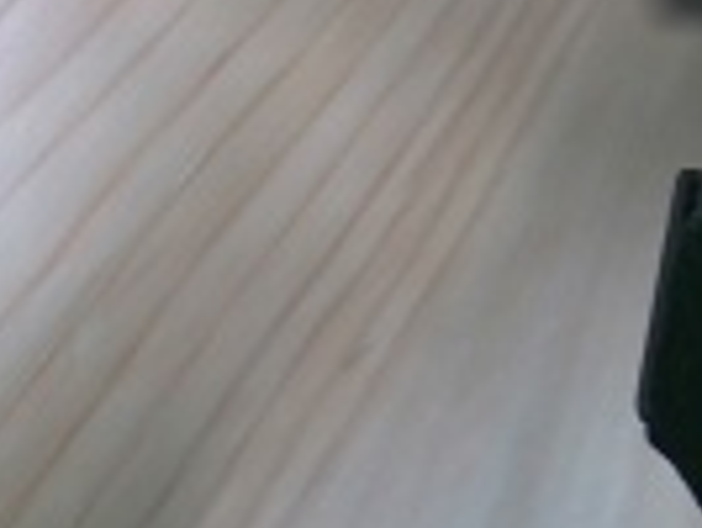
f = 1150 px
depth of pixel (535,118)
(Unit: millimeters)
176
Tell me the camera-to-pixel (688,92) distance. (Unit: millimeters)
193
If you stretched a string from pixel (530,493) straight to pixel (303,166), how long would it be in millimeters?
49
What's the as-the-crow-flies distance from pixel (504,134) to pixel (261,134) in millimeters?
38
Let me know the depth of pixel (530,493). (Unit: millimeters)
150
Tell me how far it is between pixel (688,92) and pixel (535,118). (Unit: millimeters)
31
